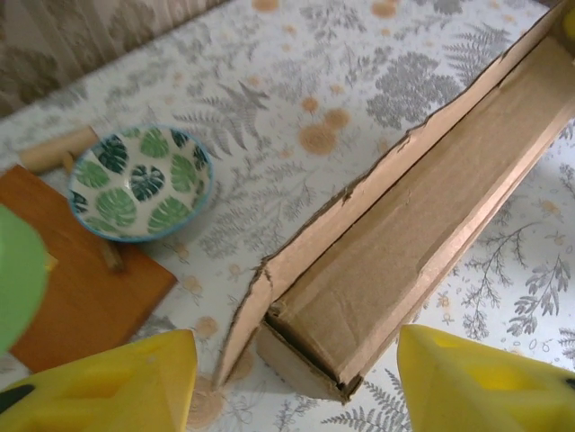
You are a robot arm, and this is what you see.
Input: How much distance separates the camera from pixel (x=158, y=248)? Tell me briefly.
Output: Pixel (x=158, y=248) lies at roughly 33.7 cm from the camera.
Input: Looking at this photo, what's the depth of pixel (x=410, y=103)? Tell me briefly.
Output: The camera is separated from pixel (x=410, y=103) by 44.6 cm.
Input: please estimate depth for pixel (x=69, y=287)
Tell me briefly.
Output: Pixel (x=69, y=287) appears at a camera distance of 29.7 cm.
